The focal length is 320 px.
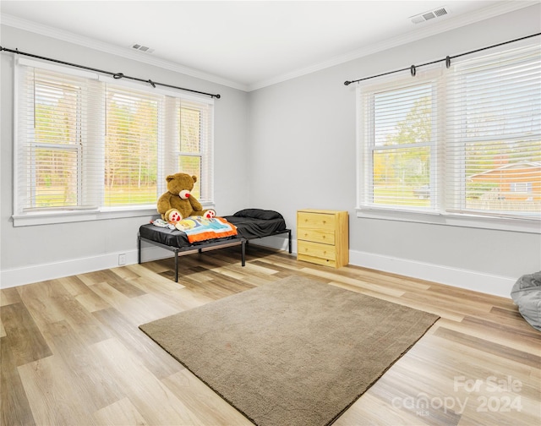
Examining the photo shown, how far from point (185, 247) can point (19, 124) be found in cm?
205

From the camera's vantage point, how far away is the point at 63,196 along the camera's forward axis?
3512 mm

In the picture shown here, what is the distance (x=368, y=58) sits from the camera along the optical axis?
3.82m

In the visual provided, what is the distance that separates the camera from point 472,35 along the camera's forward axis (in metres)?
3.05

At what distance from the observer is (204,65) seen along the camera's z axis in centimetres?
438

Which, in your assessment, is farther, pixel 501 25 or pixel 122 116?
pixel 122 116

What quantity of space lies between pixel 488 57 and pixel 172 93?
3659 millimetres

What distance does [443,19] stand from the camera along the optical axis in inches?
122

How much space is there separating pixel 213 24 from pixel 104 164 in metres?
2.03

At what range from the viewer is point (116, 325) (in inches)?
92.4

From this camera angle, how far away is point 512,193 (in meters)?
2.89

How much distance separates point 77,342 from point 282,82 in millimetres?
4226

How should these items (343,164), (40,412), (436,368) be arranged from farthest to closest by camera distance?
(343,164), (436,368), (40,412)

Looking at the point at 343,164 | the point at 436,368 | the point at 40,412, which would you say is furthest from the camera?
the point at 343,164

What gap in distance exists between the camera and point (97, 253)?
149 inches

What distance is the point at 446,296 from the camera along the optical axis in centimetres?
295

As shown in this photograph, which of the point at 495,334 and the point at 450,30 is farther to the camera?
the point at 450,30

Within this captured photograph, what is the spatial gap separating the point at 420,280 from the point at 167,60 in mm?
4150

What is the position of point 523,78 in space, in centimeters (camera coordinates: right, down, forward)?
(225, -120, 280)

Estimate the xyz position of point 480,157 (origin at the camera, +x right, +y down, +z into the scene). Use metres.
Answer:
(2.04, -0.54, 3.06)

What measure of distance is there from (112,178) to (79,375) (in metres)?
2.67

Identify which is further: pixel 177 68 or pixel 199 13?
pixel 177 68

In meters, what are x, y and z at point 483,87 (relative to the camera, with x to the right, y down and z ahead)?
(2.04, -1.20, 3.01)
